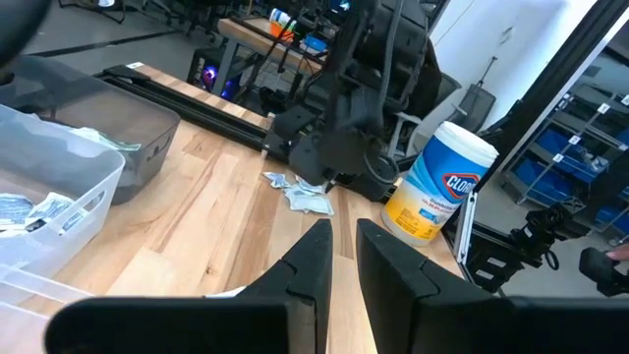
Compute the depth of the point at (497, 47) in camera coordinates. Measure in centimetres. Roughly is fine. 366cm
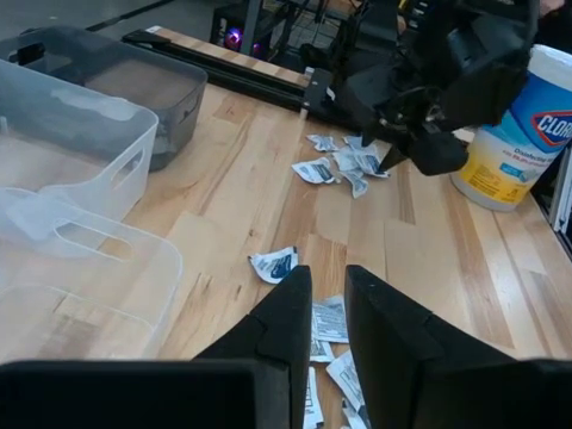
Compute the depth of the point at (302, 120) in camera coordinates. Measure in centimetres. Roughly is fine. 63cm
